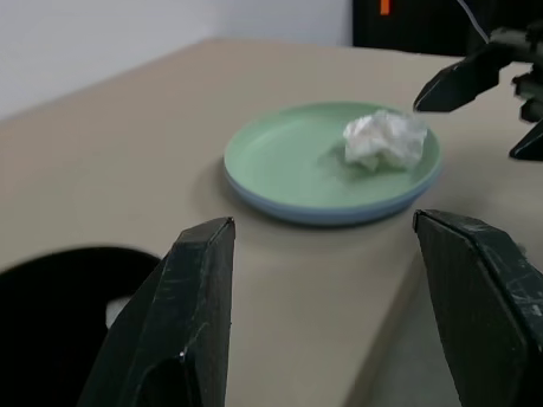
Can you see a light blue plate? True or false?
True

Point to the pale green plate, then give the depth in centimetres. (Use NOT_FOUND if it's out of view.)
291,153, 46.9 cm

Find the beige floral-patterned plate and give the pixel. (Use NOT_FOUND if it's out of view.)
NOT_FOUND

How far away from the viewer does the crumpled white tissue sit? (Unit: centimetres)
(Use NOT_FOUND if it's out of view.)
About 38.4 cm

